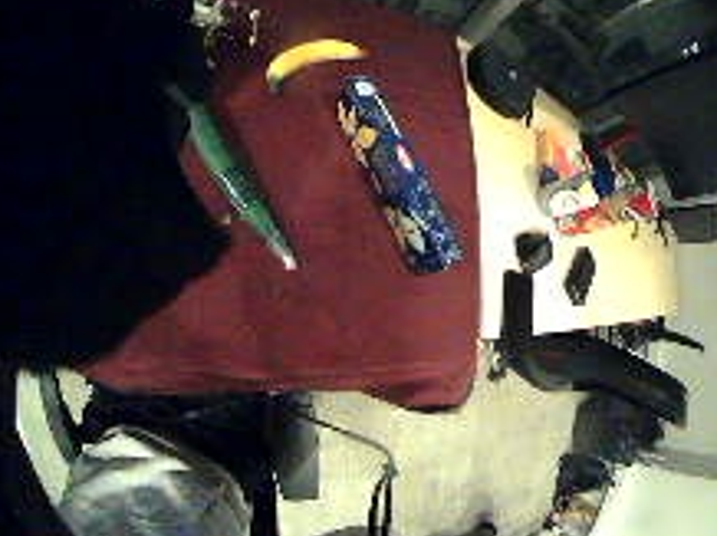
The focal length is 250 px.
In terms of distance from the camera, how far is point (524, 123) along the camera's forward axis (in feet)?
1.607

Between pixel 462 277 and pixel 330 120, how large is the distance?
0.275m

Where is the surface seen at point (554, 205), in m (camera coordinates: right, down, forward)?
(0.393, -0.128, 0.413)

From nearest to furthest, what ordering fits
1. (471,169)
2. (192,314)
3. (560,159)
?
(192,314)
(471,169)
(560,159)

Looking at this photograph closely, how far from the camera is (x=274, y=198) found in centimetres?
28.3

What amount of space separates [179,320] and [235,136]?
22.4 centimetres

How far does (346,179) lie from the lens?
0.992 feet

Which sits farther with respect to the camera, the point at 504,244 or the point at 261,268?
the point at 504,244

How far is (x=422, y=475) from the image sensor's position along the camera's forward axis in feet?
3.034

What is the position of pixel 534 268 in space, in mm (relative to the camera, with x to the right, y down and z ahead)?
(323, 1, 400)

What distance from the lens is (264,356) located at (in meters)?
0.260

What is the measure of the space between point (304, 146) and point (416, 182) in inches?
5.89

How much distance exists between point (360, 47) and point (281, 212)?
0.323 meters

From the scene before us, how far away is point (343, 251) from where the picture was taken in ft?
0.954

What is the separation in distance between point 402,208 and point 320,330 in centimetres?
15.9

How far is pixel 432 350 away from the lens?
299 mm

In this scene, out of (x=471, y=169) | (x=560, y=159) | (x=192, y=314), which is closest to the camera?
(x=192, y=314)

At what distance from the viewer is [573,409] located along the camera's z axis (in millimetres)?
1116

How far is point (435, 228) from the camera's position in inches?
9.82

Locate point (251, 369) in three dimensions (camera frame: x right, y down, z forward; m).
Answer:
(-0.117, 0.109, 0.255)

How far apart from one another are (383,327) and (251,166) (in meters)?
0.247

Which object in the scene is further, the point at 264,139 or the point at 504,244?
the point at 504,244
